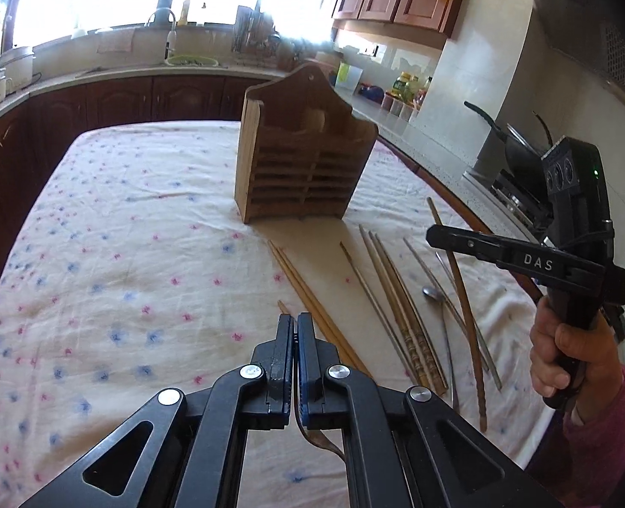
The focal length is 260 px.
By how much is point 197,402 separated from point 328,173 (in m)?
0.28

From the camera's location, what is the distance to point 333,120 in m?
0.30

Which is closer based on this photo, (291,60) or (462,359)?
(462,359)

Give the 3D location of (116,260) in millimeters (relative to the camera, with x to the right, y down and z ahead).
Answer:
(-186, 6, 202)

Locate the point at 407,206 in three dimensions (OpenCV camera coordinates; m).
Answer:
(0.176, -0.087, 0.463)

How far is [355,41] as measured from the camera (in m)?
1.45

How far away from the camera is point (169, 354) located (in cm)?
16.4

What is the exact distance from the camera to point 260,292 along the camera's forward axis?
0.767 feet

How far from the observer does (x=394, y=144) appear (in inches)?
27.52

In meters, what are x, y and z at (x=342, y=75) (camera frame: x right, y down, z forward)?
(0.168, -0.898, 1.110)

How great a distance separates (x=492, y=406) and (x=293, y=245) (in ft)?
0.97

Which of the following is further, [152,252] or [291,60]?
[291,60]

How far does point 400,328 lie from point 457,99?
0.95 metres

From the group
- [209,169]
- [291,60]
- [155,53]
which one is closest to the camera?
[209,169]

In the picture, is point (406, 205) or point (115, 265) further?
point (406, 205)

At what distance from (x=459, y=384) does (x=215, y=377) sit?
233mm

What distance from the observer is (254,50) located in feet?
4.01

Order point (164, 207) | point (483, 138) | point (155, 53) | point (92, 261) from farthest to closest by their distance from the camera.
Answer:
1. point (155, 53)
2. point (483, 138)
3. point (164, 207)
4. point (92, 261)

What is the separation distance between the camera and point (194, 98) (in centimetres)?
102.4

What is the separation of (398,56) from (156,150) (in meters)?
1.49

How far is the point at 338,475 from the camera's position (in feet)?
0.44

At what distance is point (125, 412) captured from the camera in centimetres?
12.0

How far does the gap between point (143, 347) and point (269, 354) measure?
137 mm
